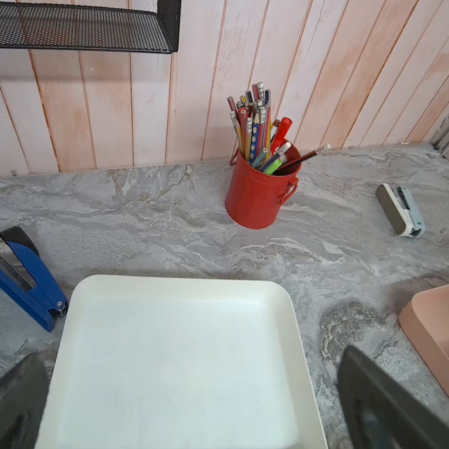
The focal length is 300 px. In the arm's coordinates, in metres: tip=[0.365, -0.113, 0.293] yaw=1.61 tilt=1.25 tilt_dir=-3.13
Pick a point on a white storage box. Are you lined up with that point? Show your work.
White storage box: at (180, 356)
Where the gripper would land if it went straight down: below the image
Offset right in the image ≈ 0.012 m
Offset up in the image ≈ 0.086 m
Image right, in the arm's axes = (cos(yaw), sin(yaw)) = (cos(1.61), sin(1.61)) = (-0.039, 0.999)
Image up, in the arm's axes = (-sin(yaw), cos(yaw)) = (-0.999, -0.039)
Move = offset right × image right + offset up × image up = 0.012 × (-0.039, 0.999) + 0.086 × (-0.999, -0.039) = (-0.086, 0.009) m
Target = tip + move = (0.365, -0.113) + (-0.086, 0.009) = (0.279, -0.104) m
Distance to move = √((-0.086)² + 0.009²) = 0.086 m
Lined up (within 0.02 m)? 0.086 ≥ 0.02, so no
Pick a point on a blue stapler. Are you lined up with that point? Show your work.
Blue stapler: at (22, 275)
Where the gripper would land if it went straight down: below the image
Offset right in the image ≈ -0.188 m
Offset up in the image ≈ 0.161 m
Image right, in the arm's axes = (cos(yaw), sin(yaw)) = (cos(1.61), sin(1.61)) = (-0.039, 0.999)
Image up, in the arm's axes = (-sin(yaw), cos(yaw)) = (-0.999, -0.039)
Move = offset right × image right + offset up × image up = -0.188 × (-0.039, 0.999) + 0.161 × (-0.999, -0.039) = (-0.154, -0.194) m
Target = tip + move = (0.365, -0.113) + (-0.154, -0.194) = (0.211, -0.307) m
Distance to move = √((-0.154)² + (-0.194)²) = 0.248 m
Lined up (within 0.02 m)? 0.248 ≥ 0.02, so no
